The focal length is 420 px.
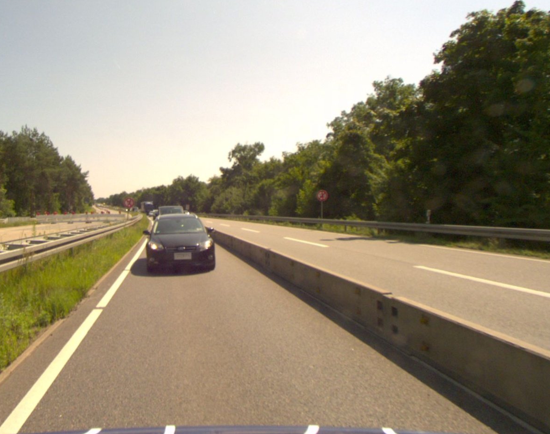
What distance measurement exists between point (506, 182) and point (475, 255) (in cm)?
705

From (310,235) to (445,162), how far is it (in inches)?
300

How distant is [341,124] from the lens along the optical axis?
54863 mm

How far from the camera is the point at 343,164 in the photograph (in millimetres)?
41882

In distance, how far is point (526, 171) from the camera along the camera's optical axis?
2120 centimetres

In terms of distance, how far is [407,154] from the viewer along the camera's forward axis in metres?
27.4

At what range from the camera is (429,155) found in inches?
997

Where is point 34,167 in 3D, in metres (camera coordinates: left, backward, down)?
(41.67, -65.73, -8.56)

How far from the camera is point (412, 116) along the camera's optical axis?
24763 millimetres

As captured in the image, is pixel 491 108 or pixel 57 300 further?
pixel 491 108

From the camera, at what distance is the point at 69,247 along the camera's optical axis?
989 centimetres

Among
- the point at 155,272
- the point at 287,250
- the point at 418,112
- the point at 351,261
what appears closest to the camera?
the point at 155,272

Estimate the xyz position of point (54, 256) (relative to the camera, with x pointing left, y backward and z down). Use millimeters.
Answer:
(4808, -8392, 869)

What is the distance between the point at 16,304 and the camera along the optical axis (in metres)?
5.41

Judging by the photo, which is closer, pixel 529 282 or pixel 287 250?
pixel 529 282

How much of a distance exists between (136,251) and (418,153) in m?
16.4

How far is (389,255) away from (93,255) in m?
9.73

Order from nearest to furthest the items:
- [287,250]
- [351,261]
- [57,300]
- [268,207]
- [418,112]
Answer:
[57,300]
[351,261]
[287,250]
[418,112]
[268,207]

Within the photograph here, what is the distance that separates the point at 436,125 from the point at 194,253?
19.9 m

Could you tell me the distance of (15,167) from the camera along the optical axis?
2128 inches

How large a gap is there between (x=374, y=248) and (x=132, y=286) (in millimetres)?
11133

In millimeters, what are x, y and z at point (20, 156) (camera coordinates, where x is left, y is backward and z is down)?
(35357, -52420, -8435)
